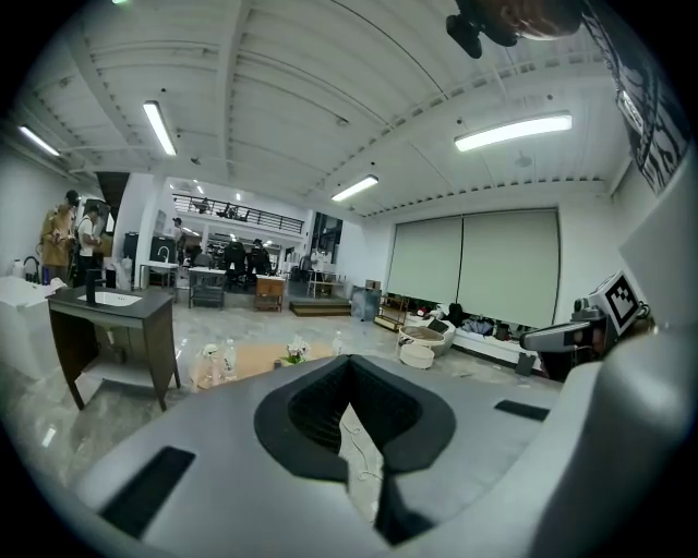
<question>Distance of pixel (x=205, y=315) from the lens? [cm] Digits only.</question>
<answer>236.3</answer>
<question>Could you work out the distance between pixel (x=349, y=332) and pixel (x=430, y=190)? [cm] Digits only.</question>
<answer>314.7</answer>
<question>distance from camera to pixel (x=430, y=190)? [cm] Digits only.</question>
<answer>277.5</answer>
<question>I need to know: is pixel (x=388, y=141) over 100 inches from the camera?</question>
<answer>no</answer>
